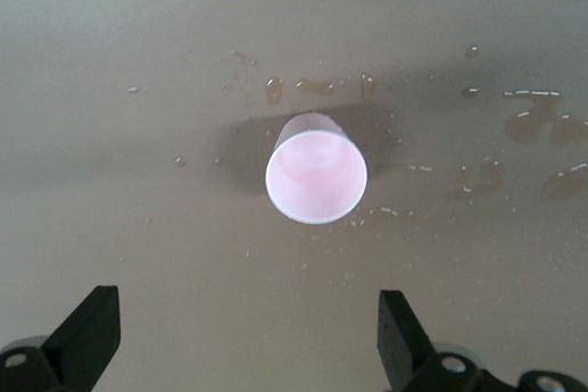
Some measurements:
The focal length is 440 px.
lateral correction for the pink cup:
Right.
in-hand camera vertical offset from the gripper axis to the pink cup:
Up by 2.1 centimetres.
